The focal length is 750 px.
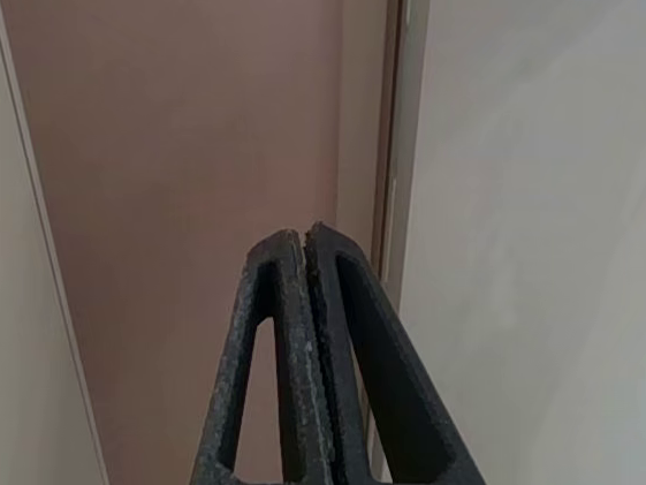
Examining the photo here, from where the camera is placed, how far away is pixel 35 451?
44.3cm

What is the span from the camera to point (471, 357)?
75.1 centimetres

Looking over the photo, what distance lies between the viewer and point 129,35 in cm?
58.3

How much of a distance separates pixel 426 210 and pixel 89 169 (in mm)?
291

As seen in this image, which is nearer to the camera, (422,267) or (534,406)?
(422,267)

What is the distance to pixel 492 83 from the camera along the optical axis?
1.954 ft

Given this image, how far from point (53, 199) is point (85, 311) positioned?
125 millimetres

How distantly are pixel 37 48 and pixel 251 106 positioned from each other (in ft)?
0.581

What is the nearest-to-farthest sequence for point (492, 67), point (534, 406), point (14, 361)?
point (14, 361) < point (492, 67) < point (534, 406)

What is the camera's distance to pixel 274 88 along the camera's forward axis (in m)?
0.626

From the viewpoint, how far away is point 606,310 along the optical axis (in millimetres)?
749

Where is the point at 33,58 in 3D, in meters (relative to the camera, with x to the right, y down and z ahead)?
(-0.229, -0.146, 0.578)

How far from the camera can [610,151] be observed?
648 millimetres

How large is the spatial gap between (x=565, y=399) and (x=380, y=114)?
1.278ft

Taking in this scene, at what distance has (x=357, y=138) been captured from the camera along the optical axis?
0.634 metres

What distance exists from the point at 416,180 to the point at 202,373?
309mm

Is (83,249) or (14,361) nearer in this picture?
(14,361)

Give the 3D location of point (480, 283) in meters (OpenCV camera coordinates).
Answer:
(0.141, 0.039, 0.701)

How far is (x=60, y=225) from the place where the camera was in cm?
65.7

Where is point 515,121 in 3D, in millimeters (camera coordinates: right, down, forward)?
(148, -94, 617)

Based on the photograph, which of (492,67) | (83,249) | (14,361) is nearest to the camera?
(14,361)

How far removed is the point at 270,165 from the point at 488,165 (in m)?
0.182

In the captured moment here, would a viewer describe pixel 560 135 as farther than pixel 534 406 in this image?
No
